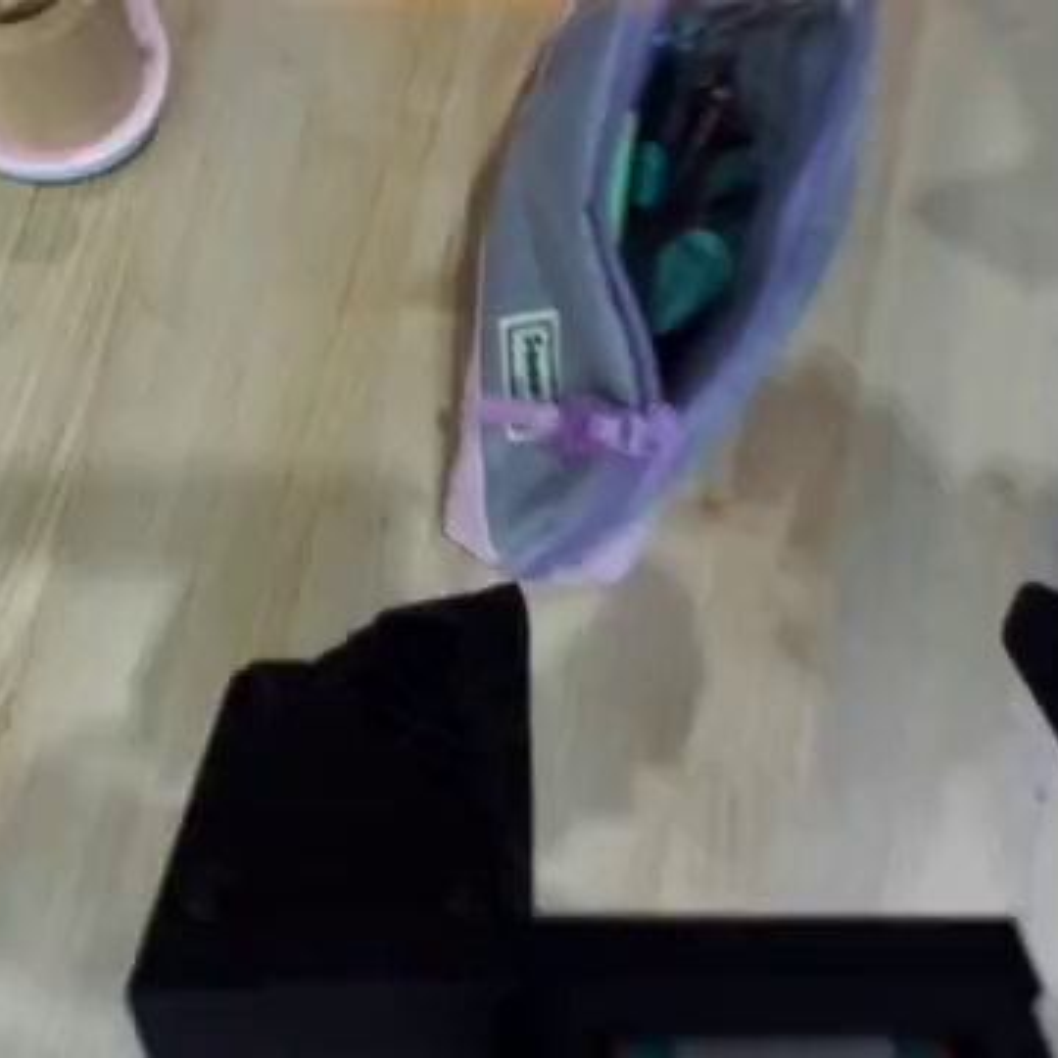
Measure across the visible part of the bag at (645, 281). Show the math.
Actual size: about 10.6 cm
Edge pixels: (480, 252), (804, 309)
Apparent size = sqrt((804 - 480)^2 + (309 - 252)^2) = 329 px
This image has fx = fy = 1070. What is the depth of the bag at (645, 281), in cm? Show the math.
Distance from the camera = focal length * actual size / apparent size = 1070 * 10.6 / 329 = 34.5 cm
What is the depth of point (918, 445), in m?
0.43
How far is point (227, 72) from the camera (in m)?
0.37
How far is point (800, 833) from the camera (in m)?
0.40
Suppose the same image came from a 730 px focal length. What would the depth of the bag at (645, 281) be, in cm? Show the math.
Distance from the camera = focal length * actual size / apparent size = 730 * 10.6 / 329 = 23.5 cm
